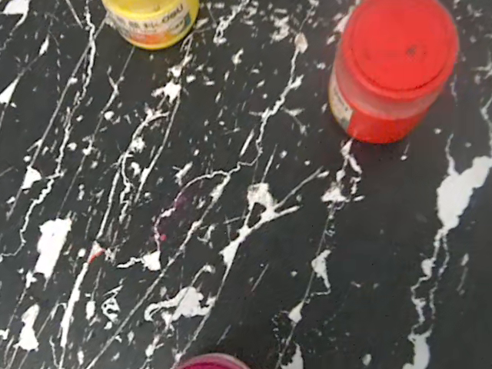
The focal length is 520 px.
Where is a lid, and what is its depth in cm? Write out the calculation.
Pixel: (397, 44)
Edges: (350, 18), (452, 69)
Size in the image = √((452 − 350)² + (69 − 18)²) = 114 px
Actual size ≈ 3.2 cm
Depth = focal length × actual size ÷ size in the image = 520 × 3.2 ÷ 114 = 14.6 cm
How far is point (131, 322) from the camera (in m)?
0.175
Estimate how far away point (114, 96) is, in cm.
18.9
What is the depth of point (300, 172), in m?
0.180
